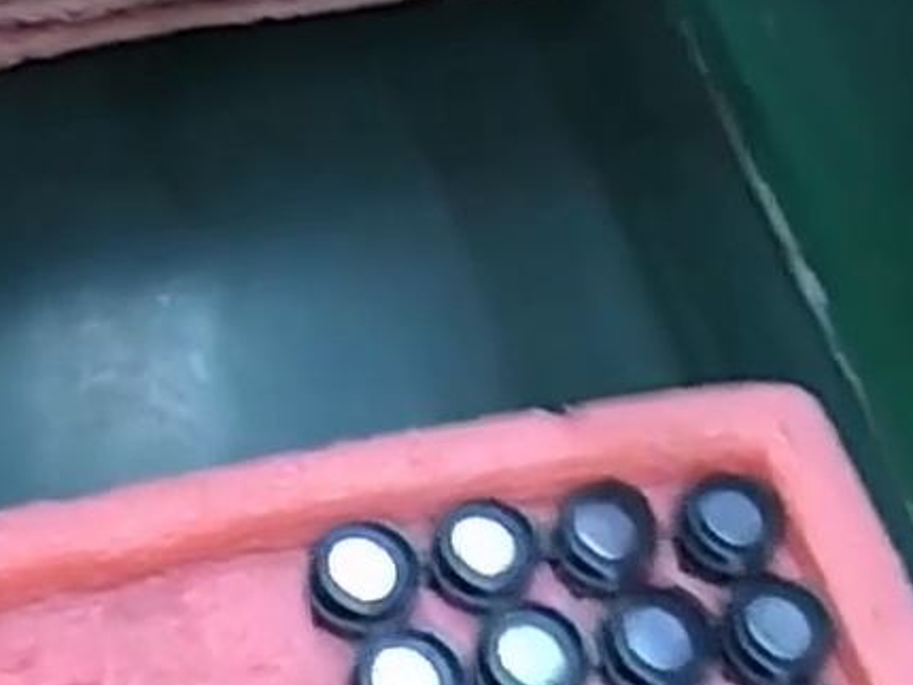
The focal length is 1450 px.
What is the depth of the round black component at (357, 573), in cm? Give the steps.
Edges: (362, 521), (362, 636)
Physical size ≈ 2.9 cm
Apparent size = 636 - 521 = 115 px
Depth = focal length · physical size / apparent size = 1450 · 2.9 / 115 = 36.6 cm
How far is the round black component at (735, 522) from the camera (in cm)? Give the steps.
Edges: (729, 474), (729, 582)
Physical size ≈ 2.9 cm
Apparent size = 582 - 474 = 108 px
Depth = focal length · physical size / apparent size = 1450 · 2.9 / 108 = 38.9 cm
